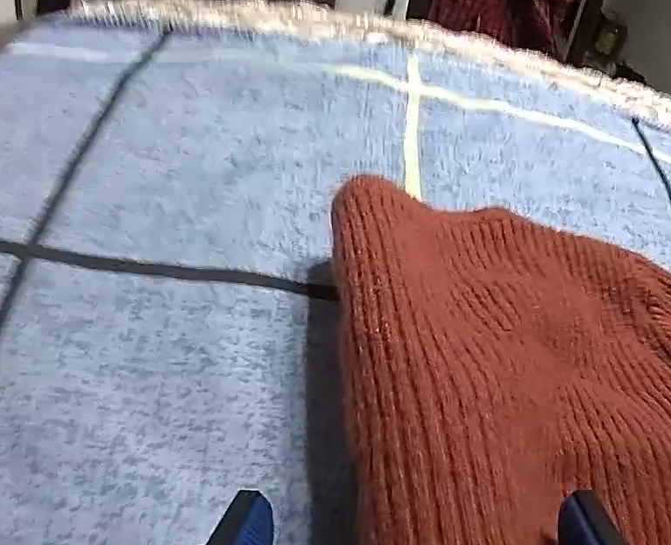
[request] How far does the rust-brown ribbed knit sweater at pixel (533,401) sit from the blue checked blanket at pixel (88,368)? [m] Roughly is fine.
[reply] 0.14 m
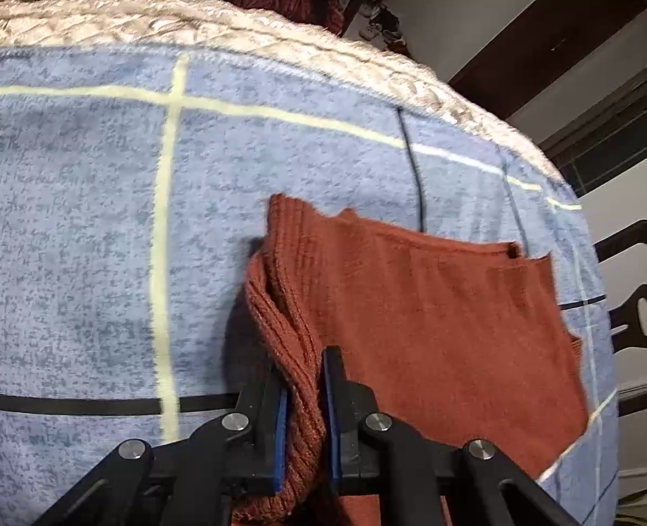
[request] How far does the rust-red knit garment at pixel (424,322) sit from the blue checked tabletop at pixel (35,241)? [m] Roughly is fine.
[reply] 0.21 m
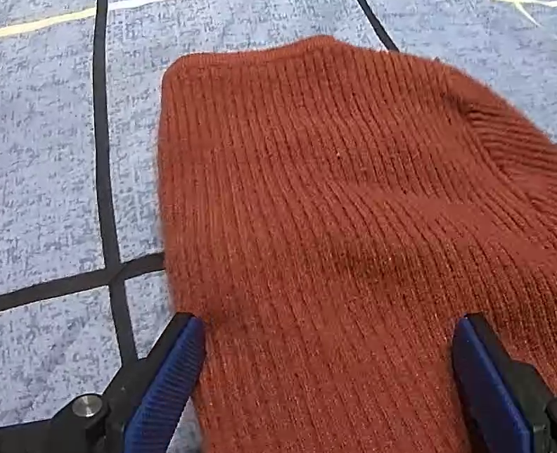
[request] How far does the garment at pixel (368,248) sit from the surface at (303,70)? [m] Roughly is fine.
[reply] 0.09 m
